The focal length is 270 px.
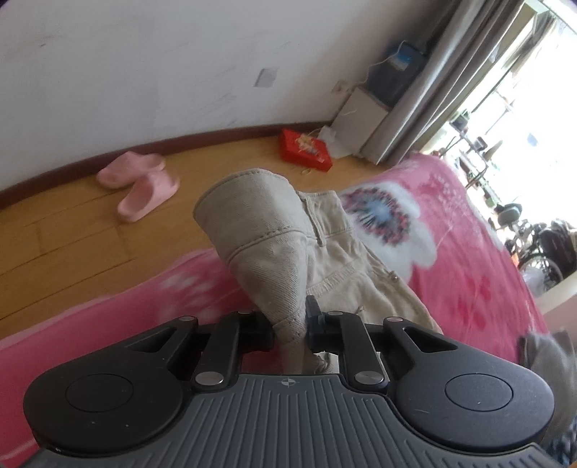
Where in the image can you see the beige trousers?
[260, 230]

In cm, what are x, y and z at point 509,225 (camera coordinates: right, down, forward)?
(191.0, -8.2, 176.4)

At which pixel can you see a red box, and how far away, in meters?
(307, 149), 1.215 meters

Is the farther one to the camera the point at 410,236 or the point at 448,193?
the point at 448,193

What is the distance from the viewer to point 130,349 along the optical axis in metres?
0.067

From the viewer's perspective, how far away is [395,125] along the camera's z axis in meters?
1.288

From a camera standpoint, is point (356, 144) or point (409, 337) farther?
point (356, 144)

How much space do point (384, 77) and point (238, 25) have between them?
35.24 inches

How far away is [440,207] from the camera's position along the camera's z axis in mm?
524

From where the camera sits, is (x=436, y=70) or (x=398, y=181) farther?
(x=436, y=70)

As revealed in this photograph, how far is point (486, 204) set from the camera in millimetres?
2067

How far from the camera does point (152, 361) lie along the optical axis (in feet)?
0.202

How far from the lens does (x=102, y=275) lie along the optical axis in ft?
1.917

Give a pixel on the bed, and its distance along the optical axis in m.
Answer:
(480,259), 0.491 m

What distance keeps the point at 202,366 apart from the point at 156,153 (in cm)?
99.5

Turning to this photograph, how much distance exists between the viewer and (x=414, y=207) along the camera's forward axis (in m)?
0.468

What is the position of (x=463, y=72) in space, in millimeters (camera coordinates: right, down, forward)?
(960, -901, 1054)

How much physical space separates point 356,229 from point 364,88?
1291mm

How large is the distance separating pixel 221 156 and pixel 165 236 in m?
0.444

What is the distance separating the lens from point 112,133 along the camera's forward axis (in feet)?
2.237
